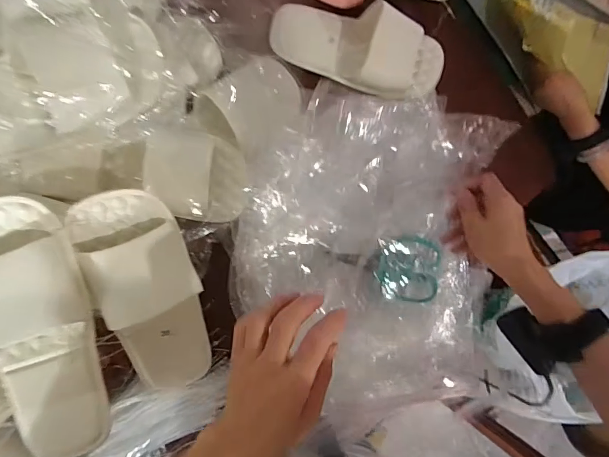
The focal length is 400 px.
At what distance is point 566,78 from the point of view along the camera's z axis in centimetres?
67.3

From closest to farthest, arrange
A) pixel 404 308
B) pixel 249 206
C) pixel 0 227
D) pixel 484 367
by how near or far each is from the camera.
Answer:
pixel 0 227 < pixel 249 206 < pixel 404 308 < pixel 484 367

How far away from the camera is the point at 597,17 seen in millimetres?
791

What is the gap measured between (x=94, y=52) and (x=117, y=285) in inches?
8.66

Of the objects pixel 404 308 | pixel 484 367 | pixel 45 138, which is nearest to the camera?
pixel 45 138

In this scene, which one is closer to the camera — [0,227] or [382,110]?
[0,227]

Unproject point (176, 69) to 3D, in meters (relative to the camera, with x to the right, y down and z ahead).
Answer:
(-0.151, -0.186, 0.475)

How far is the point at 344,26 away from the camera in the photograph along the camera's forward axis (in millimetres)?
545

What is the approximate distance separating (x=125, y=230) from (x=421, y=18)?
1.610ft

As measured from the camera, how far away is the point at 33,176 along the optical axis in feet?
1.303

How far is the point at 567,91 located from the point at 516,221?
398 mm

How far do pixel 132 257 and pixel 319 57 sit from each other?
36.0 centimetres

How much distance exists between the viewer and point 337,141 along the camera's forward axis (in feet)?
1.634

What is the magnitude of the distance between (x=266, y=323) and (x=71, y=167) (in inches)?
10.61

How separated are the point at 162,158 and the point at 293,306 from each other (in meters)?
0.239

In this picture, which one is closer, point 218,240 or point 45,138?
point 45,138

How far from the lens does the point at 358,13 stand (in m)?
0.556

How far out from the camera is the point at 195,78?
1.589ft

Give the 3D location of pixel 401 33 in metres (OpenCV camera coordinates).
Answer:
(0.126, -0.253, 0.537)

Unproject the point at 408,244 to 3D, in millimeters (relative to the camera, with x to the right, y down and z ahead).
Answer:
(138, 22, 535)

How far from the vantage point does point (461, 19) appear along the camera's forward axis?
2.100 feet

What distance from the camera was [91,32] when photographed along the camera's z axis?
37.6 centimetres
